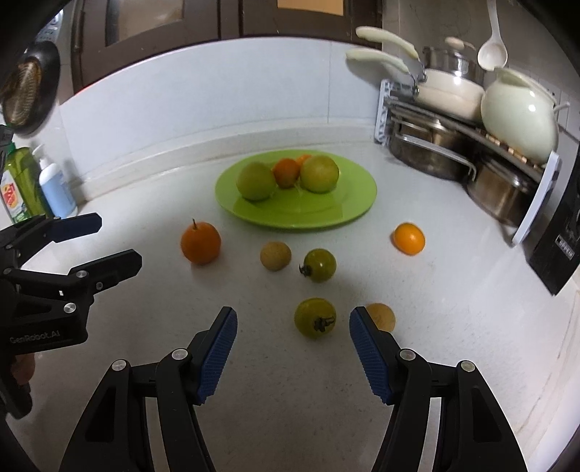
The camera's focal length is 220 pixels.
### If the items were listed from top to bottom as they appear in the image, would the tan round fruit located at (381, 316) come after the small orange located at (409, 237)?
yes

### For someone facing the lens head-on, which arm, left or right, would have to reach across their body to touch the tan round fruit located at (381, 316)?
right

### From which side should air be blown at the small orange located at (409, 237) to move it toward the photo's middle, left or right?
right

### In a mirror-image copy of this picture, where would the small orange located at (409, 237) be relative to the small green tomato located at (314, 318): right or left?
left

